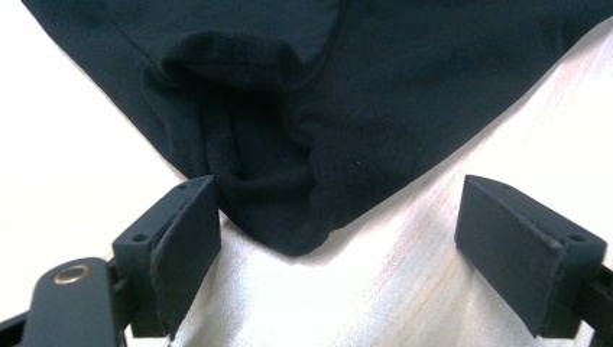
Estimate the distance between the camera and pixel x=409, y=304. Tell me briefly.
Close to 3.6 inches.

Seen from the camera, which is farther off, pixel x=383, y=260 or pixel x=593, y=20? Tell me briefly.
That's pixel x=593, y=20.

Between pixel x=496, y=210 and pixel x=78, y=28, what's closest to the camera? Tell me briefly.
It's pixel x=496, y=210.

Is pixel x=580, y=217 nearer the camera than pixel x=326, y=22 is? Yes or no?
Yes.

